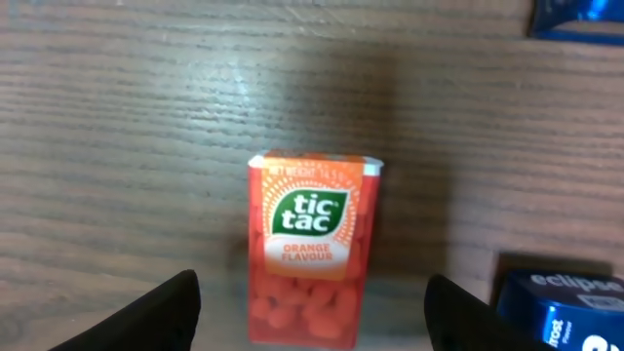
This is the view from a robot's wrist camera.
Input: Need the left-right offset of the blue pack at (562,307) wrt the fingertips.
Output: 2.8 in to the right.
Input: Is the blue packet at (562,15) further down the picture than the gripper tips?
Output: No.
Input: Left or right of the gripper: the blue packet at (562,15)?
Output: Right.
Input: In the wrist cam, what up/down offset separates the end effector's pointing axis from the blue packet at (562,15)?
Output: 3.0 in up.
